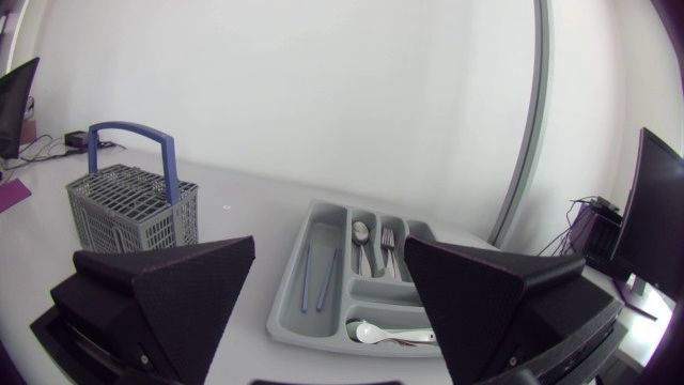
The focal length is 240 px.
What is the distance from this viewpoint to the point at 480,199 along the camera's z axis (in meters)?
0.83

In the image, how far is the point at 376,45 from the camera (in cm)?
68.6

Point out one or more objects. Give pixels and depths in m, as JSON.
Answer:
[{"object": "organizer", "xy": [289, 310], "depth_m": 0.296}, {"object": "basket", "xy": [134, 209], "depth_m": 0.227}]

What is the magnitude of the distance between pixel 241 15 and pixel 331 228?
0.76 metres

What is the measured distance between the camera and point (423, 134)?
76.5 centimetres

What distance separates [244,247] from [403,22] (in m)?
0.83

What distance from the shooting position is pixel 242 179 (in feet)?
2.46

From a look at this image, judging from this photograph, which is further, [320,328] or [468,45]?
[468,45]

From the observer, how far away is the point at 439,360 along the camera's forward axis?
235mm

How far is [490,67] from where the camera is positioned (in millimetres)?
681

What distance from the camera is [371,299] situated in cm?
33.4

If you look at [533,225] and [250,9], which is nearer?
[250,9]

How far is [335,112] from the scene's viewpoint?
2.477 ft

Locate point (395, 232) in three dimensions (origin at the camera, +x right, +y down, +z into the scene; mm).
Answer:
(147, 122, 543)

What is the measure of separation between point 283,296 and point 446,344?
0.25 meters

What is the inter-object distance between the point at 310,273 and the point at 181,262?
0.36m

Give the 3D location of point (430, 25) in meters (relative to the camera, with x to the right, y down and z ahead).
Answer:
(0.331, -0.525, 0.653)

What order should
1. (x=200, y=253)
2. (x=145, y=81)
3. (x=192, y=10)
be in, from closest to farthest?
(x=200, y=253)
(x=192, y=10)
(x=145, y=81)
